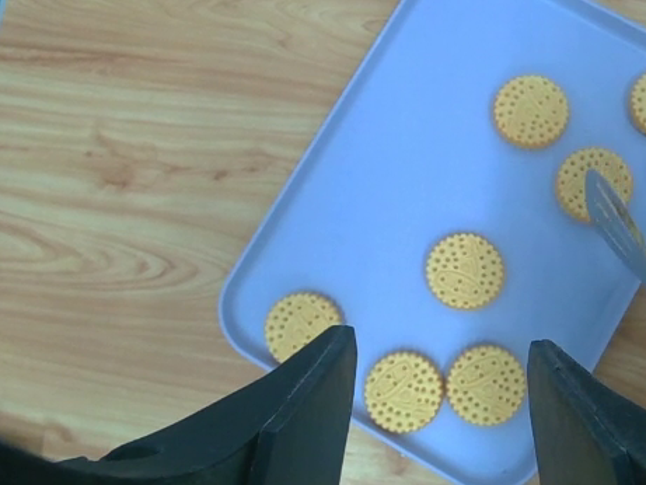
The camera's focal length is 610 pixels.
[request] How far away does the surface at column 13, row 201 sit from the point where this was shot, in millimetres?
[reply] About 448 mm.
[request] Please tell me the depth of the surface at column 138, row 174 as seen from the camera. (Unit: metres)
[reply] About 0.432 m.
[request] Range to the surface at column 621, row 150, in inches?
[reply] About 14.2 in.
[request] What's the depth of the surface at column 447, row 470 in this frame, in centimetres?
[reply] About 34.9 cm.
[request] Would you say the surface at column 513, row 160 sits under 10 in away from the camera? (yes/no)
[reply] No.
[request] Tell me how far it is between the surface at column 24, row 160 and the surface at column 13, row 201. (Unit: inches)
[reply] About 1.1 in.
